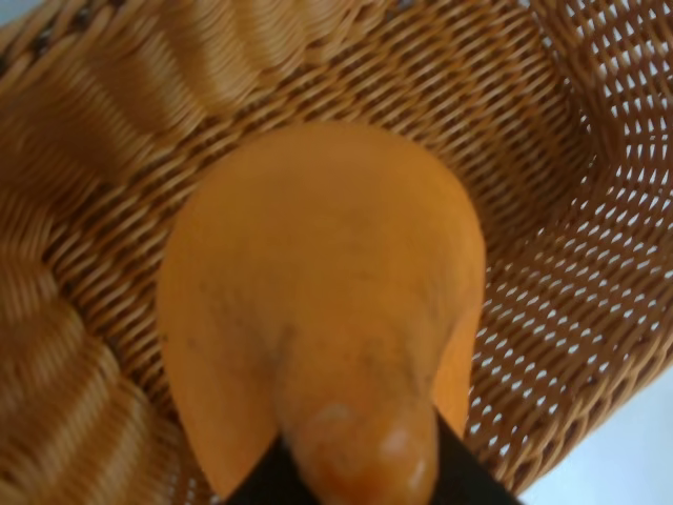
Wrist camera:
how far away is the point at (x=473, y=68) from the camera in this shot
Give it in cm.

About 28.0 centimeters.

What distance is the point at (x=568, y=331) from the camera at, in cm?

Around 24.4 centimeters.

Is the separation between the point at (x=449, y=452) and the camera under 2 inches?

no

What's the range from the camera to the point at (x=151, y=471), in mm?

Estimated at 232 millimeters.

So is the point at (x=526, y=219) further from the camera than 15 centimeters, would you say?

yes

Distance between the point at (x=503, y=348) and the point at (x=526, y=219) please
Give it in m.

I get 0.073 meters.

